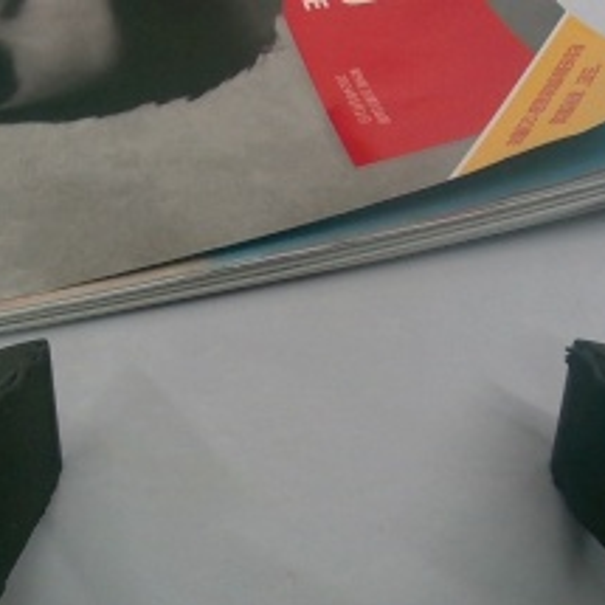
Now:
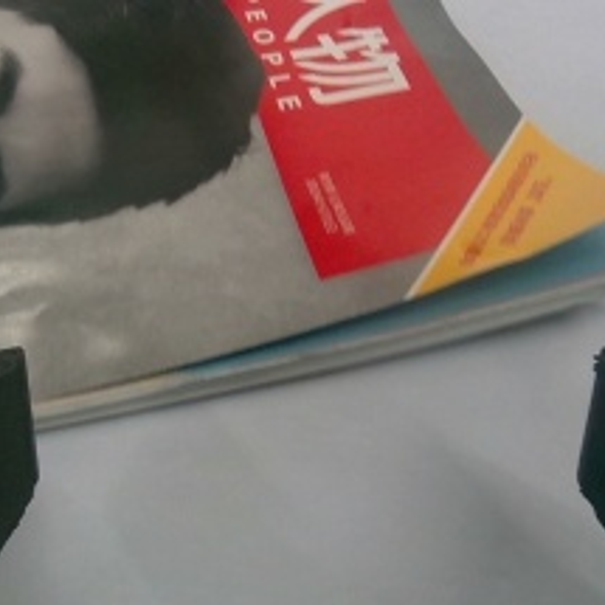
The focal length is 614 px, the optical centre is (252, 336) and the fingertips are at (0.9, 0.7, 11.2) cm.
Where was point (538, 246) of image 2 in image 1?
[591, 123]
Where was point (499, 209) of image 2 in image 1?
[546, 95]
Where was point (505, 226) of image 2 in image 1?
[553, 109]
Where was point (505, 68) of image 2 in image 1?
out of view
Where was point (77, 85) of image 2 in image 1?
out of view
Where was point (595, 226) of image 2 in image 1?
out of view
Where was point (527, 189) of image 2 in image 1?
[575, 76]
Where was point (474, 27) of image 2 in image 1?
out of view
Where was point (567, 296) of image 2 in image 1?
out of view
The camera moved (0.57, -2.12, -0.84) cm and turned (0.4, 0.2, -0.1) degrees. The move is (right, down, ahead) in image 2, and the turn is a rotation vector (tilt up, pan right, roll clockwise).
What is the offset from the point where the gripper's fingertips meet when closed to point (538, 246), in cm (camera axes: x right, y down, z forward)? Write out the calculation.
In image 1: (591, 123)
Lens distortion: small
With the camera's turn undone = (591, 123) rotated by (-0.4, -0.2, 0.1) degrees = (588, 129)
Shift in y = 129 − 246 = -117 px
Pixels from centre = 129 − 336 = -207 px
Depth = (focal length × move down − pixels from centre × move ahead) / shift = (614 × (-2.12) − (-207) × (-0.84)) / (-117) = (-1301.68 − 173.88) / (-117) = -1475.56 / (-117) = 12.6 cm
Right of the camera = (x − centre x) × depth / focal length = (538 − 252) × 12.6 / 614 = 5.9 cm
Down from the camera = (y − centre y) × depth / focal length = (246 − 336) × 12.6 / 614 = -1.8 cm
Offset = (right, down, depth) − fingertips = (5.9, -1.8, 12.6) − (0.9, 0.7, 11.2) = (5.0, -2.5, 1.4) cm
Between the fingers? no
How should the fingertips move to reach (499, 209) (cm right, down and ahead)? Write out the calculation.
In image 1: (546, 95)
Lens distortion: small
With the camera's turn undone = (546, 95) rotated by (-0.4, -0.2, 0.1) degrees = (543, 101)
Shift in y = 101 − 209 = -108 px
Pixels from centre = 101 − 336 = -235 px
Depth = (focal length × move down − pixels from centre × move ahead) / shift = (614 × (-2.12) − (-235) × (-0.84)) / (-108) = (-1301.68 − 197.4) / (-108) = -1499.08 / (-108) = 13.9 cm
Right of the camera = (x − centre x) × depth / focal length = (499 − 252) × 13.9 / 614 = 5.6 cm
Down from the camera = (y − centre y) × depth / focal length = (209 − 336) × 13.9 / 614 = -2.9 cm
Offset = (right, down, depth) − fingertips = (5.6, -2.9, 13.9) − (0.9, 0.7, 11.2) = (4.7, -3.6, 2.7) cm
Between the fingers? no
